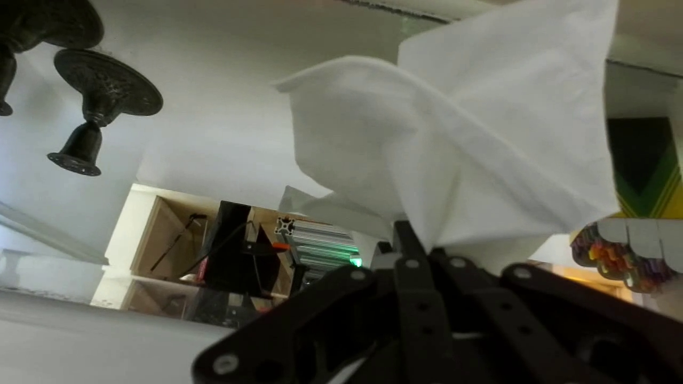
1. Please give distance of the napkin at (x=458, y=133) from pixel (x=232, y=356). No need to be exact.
10 cm
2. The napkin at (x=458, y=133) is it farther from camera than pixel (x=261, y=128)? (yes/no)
no
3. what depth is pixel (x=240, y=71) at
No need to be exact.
32 cm
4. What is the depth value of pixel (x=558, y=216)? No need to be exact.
14 cm
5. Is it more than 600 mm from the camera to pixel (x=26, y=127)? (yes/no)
no
